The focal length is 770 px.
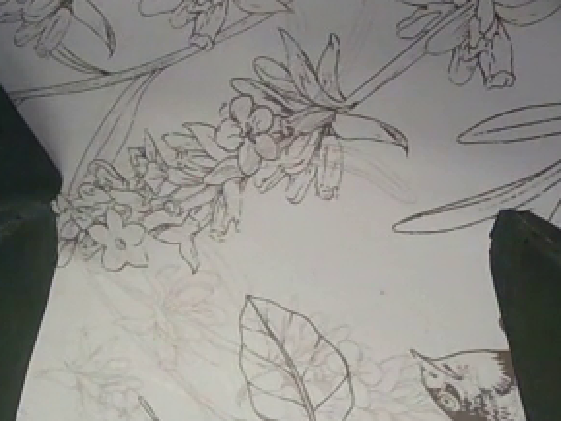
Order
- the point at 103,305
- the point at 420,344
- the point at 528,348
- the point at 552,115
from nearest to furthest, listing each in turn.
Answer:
the point at 528,348 → the point at 552,115 → the point at 420,344 → the point at 103,305

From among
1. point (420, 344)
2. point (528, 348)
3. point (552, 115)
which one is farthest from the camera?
point (420, 344)

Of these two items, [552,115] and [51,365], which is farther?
[51,365]

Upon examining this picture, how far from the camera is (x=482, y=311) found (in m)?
0.199

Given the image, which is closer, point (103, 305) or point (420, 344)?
point (420, 344)

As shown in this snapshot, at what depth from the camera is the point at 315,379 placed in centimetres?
22.1

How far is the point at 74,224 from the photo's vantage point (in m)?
0.248

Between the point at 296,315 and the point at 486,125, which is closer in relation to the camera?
the point at 486,125

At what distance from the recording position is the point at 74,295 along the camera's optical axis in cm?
25.2

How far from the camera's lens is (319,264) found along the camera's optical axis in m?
0.215

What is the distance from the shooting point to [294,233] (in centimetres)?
21.7

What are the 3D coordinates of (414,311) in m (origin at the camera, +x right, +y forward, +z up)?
(0.036, 0.206, -0.026)

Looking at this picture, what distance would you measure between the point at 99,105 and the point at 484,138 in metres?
0.119

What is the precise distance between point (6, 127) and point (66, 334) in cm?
7.1

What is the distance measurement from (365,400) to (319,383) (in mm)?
14

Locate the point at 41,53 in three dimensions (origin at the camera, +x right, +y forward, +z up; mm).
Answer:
(-78, 245, 51)

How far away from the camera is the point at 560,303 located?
4.57 inches

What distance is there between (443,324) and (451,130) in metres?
0.051

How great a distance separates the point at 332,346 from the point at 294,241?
0.101ft

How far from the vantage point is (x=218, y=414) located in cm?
23.5

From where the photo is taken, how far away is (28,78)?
0.248 metres

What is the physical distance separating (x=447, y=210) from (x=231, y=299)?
70 millimetres

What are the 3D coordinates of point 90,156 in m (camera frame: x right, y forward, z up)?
(-0.060, 0.242, 0.018)
